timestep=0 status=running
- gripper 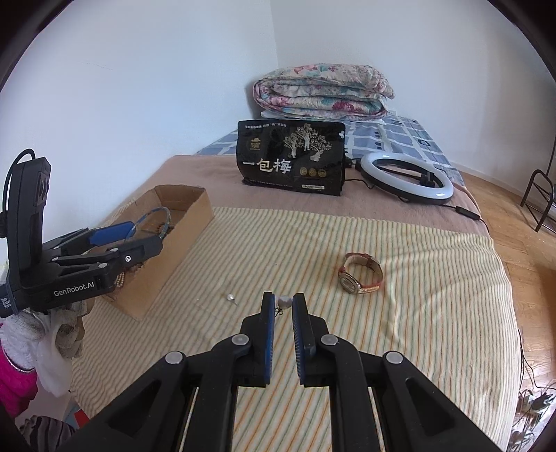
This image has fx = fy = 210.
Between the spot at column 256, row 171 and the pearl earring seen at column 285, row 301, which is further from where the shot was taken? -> spot at column 256, row 171
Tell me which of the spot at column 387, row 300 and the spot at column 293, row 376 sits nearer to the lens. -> spot at column 293, row 376
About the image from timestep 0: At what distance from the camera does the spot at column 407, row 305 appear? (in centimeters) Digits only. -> 23.3
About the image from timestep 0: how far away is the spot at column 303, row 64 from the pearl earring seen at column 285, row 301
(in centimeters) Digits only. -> 166.9
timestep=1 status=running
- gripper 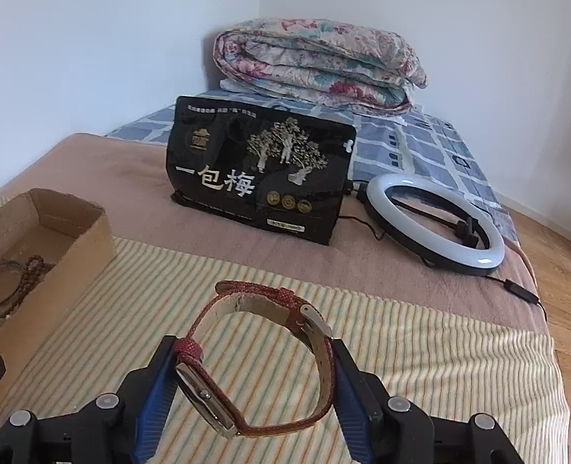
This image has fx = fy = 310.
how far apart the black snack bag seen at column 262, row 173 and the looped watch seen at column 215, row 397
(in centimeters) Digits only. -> 31.3
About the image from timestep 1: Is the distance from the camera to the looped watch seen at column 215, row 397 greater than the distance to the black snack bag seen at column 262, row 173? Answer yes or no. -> no
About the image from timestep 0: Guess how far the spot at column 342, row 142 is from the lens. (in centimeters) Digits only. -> 36.2
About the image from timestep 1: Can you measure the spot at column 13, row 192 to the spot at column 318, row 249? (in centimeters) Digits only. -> 54.2
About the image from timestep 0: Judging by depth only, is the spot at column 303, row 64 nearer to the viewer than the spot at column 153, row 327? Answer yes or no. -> no
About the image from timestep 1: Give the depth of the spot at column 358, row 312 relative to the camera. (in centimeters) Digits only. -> 30.3
